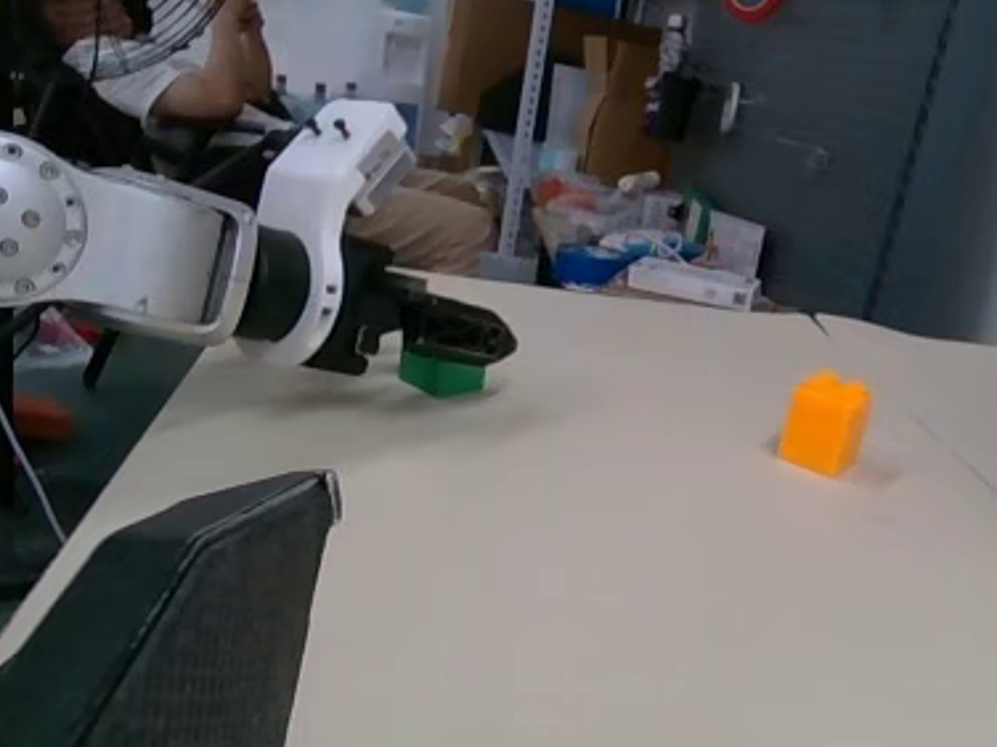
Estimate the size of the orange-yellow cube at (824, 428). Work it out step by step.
Real size: about 4.7 cm
Opposite edges: (811, 468), (840, 380)
Size in pixels = sqrt((840 - 811)^2 + (468 - 380)^2) = 93 px
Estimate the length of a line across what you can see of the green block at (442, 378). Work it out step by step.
Real size: about 4.1 cm
Opposite edges: (402, 371), (482, 386)
Size in pixels = sqrt((482 - 402)^2 + (386 - 371)^2) = 81 px
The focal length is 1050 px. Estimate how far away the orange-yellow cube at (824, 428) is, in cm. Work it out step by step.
Distance from the camera = focal length * real size / size in pixels = 1050 * 4.7 / 93 = 53.1 cm
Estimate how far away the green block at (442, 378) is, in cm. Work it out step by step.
Distance from the camera = focal length * real size / size in pixels = 1050 * 4.1 / 81 = 53.1 cm
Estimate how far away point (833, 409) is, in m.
0.522
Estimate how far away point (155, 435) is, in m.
0.423
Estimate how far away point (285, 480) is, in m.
0.095
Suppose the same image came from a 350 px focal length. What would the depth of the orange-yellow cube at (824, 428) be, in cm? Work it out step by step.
Distance from the camera = focal length * real size / size in pixels = 350 * 4.7 / 93 = 17.7 cm
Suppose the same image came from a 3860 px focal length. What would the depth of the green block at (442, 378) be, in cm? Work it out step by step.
Distance from the camera = focal length * real size / size in pixels = 3860 * 4.1 / 81 = 195.4 cm
